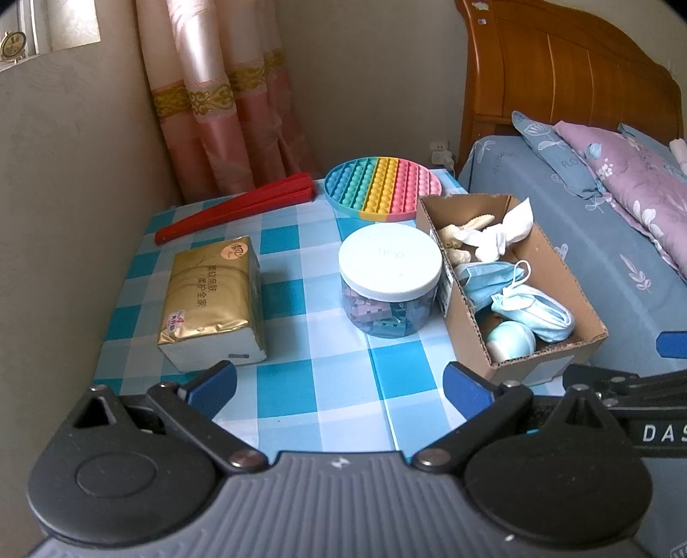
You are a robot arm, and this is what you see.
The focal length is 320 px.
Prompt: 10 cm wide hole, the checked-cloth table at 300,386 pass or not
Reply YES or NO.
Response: YES

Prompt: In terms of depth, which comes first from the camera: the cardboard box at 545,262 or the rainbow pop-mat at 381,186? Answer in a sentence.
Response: Between the cardboard box at 545,262 and the rainbow pop-mat at 381,186, the one closer to the camera is the cardboard box.

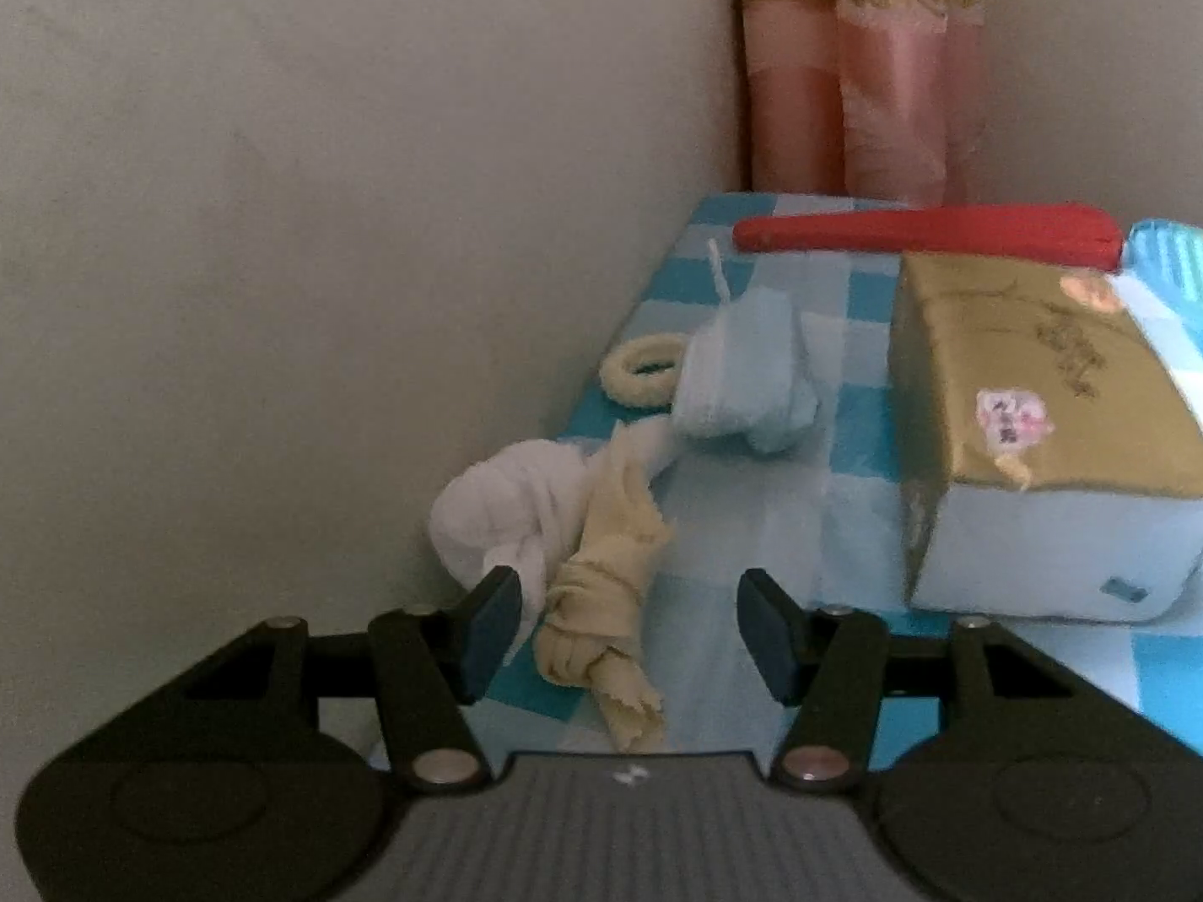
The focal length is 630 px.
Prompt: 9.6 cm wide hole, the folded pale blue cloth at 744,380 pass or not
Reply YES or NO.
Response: YES

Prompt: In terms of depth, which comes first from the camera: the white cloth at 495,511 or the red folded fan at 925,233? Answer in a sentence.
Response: Between the white cloth at 495,511 and the red folded fan at 925,233, the one closer to the camera is the white cloth.

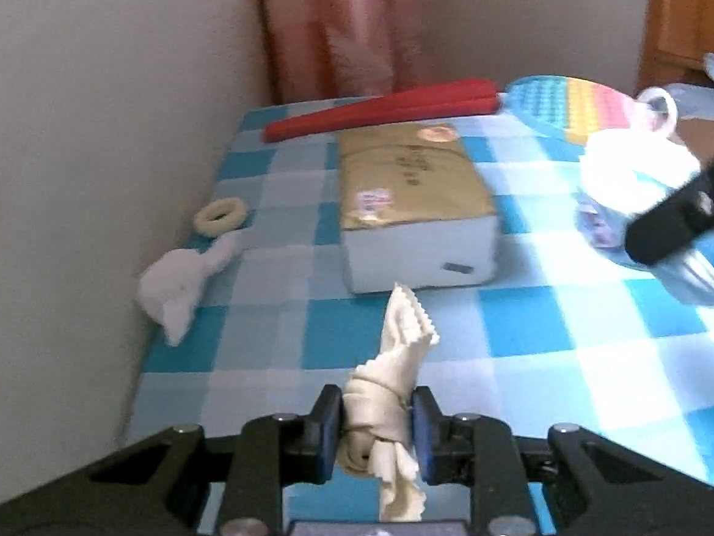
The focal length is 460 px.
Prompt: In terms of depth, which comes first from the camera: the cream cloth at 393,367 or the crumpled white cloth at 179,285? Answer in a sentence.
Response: Between the cream cloth at 393,367 and the crumpled white cloth at 179,285, the one closer to the camera is the cream cloth.

